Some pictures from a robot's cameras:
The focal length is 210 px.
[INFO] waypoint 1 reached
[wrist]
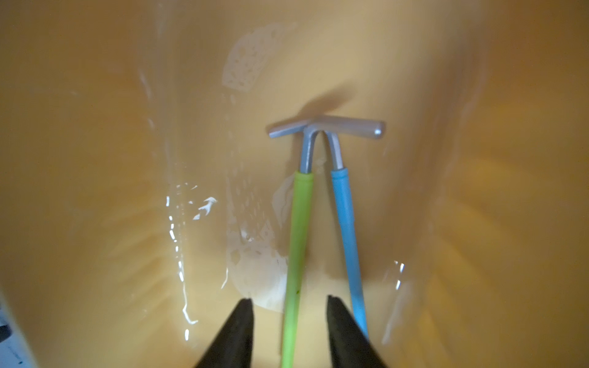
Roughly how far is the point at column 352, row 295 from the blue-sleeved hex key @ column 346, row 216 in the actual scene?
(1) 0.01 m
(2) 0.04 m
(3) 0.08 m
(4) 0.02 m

2

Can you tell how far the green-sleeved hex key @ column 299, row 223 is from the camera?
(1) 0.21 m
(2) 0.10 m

2

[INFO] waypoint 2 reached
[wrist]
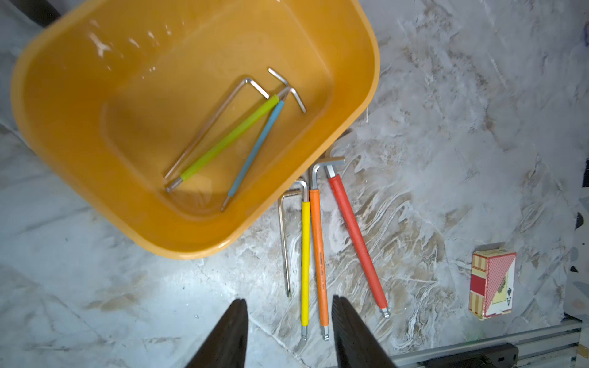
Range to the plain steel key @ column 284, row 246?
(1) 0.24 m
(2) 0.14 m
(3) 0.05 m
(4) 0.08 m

1

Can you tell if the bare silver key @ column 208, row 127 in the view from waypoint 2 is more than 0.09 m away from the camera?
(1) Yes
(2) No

1

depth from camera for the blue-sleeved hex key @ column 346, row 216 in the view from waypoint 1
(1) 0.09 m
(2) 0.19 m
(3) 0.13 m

1

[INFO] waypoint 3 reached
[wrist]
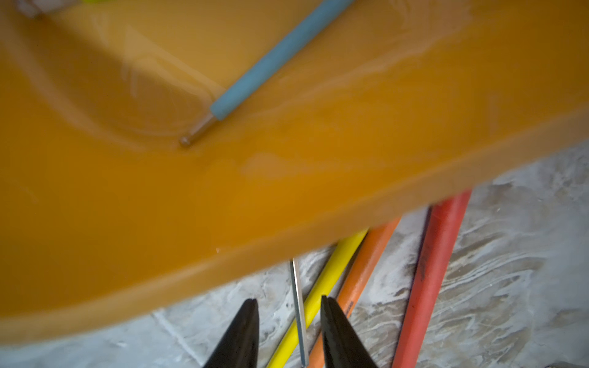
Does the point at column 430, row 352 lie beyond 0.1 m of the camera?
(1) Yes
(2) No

1

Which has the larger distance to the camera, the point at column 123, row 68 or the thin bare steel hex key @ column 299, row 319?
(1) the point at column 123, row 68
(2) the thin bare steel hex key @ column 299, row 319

2

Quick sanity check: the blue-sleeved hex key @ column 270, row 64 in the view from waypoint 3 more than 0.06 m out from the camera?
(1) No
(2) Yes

2

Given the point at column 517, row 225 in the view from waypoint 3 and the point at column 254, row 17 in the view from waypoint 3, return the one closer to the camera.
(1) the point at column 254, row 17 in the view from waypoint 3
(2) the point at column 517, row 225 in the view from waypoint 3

1

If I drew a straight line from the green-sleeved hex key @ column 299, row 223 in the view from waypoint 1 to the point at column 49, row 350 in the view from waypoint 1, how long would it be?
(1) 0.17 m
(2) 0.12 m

2

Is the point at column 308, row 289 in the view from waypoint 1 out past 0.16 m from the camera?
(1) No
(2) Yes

1

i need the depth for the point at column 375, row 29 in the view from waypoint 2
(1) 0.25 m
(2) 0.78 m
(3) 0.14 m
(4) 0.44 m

1

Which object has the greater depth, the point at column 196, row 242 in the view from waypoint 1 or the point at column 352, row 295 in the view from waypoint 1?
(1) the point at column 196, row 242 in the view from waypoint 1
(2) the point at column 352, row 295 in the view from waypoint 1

1

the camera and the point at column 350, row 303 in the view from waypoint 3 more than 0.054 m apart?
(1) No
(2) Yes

2

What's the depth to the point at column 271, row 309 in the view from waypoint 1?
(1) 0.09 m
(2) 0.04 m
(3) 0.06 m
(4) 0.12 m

4

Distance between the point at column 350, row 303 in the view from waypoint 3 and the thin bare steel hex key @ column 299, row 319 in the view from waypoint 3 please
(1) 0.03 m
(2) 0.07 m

1

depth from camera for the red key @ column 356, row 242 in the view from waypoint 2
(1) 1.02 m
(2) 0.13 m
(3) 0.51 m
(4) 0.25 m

4

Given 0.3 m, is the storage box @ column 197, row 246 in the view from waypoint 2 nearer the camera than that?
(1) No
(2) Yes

2

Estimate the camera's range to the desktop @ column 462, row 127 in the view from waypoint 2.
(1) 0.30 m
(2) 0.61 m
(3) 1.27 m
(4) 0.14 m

1

